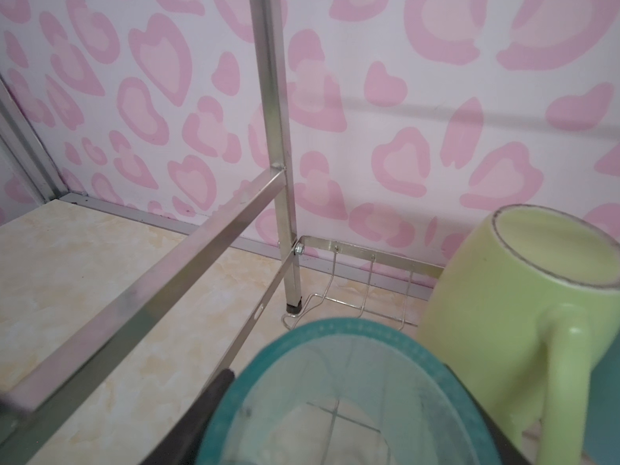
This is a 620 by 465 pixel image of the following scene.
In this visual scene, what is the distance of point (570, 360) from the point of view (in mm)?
92

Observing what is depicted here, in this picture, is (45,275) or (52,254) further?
(52,254)

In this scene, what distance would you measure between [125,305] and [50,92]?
43.3cm

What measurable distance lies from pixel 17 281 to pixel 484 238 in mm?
449

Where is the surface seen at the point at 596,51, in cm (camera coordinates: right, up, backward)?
(19.2, 11.4, -16.2)

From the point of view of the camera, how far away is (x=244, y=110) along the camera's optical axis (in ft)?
0.928

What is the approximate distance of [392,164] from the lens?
0.254 meters

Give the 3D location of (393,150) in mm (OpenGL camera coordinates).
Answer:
(80, 73, -247)

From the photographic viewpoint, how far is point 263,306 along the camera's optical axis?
18.6 cm

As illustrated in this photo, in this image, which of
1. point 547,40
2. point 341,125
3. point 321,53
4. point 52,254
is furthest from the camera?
point 52,254

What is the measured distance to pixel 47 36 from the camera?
0.324 metres

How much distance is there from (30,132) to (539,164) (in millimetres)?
649

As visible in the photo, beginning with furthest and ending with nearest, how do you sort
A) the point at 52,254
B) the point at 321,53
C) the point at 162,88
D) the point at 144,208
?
1. the point at 144,208
2. the point at 52,254
3. the point at 162,88
4. the point at 321,53

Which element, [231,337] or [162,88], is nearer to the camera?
[231,337]

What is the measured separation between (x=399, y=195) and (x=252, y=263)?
0.186 meters

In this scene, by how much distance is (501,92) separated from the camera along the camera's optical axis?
193 mm

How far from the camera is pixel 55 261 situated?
33.6cm

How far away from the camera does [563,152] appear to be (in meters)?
0.197

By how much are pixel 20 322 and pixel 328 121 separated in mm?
347

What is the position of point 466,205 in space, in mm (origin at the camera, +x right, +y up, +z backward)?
(154, 25, -248)

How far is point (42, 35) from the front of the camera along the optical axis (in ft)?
1.069

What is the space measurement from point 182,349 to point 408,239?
0.814 feet

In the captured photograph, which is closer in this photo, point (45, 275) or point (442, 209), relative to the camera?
point (442, 209)
